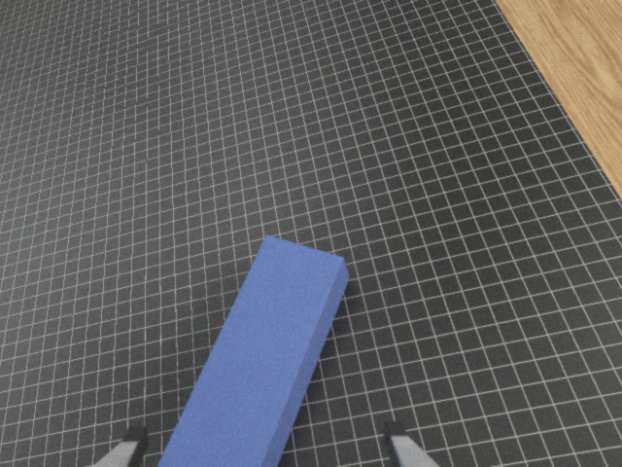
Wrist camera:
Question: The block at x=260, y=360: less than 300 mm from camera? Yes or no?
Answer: yes

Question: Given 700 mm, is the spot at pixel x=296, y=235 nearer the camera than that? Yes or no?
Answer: yes

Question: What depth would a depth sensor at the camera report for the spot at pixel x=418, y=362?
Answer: 263 mm

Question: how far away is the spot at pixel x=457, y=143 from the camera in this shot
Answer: 326 mm

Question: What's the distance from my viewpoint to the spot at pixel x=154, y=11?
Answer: 477 mm

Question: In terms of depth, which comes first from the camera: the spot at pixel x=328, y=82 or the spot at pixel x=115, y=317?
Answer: the spot at pixel x=115, y=317

